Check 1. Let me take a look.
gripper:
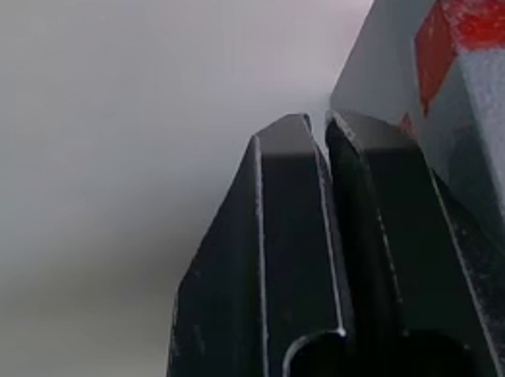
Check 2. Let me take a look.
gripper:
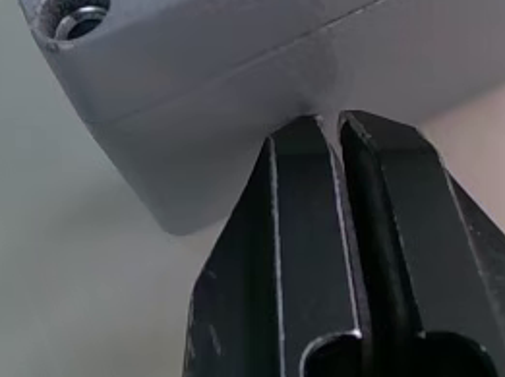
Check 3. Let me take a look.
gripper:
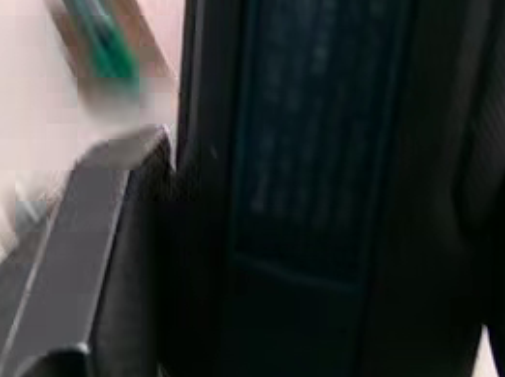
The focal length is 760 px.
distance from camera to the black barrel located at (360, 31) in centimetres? 6.2
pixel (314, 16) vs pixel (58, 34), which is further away pixel (58, 34)
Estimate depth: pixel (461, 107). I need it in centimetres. 6.6
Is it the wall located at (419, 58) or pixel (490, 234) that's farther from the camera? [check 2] wall located at (419, 58)
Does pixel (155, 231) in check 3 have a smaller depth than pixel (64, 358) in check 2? Yes.
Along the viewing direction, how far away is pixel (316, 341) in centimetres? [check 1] 6.3
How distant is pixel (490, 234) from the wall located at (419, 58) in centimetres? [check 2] 3.1
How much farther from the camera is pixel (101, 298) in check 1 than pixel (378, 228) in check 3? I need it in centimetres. 5.2
